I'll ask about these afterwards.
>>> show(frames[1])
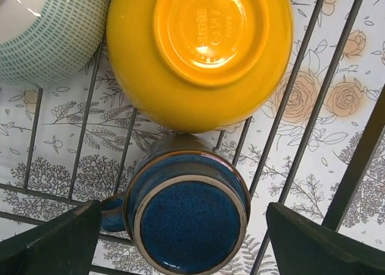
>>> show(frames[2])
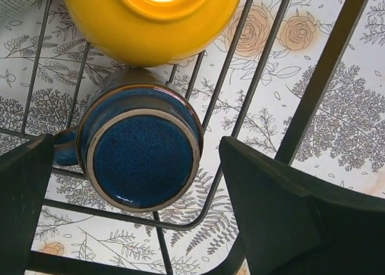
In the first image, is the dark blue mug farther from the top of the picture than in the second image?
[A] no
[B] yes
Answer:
B
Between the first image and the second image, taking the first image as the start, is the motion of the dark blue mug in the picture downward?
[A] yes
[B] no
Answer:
B
